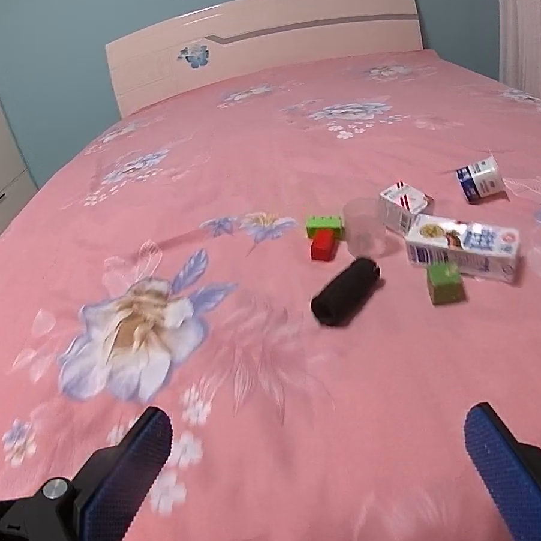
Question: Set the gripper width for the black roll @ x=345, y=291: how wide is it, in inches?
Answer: 1.5

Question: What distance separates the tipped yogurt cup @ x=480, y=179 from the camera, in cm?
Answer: 44.7

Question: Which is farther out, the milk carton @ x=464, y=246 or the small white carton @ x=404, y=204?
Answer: small white carton

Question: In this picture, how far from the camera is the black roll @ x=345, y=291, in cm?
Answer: 34.3

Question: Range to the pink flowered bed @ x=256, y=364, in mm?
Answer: 310

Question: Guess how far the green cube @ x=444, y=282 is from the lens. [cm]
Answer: 33.0

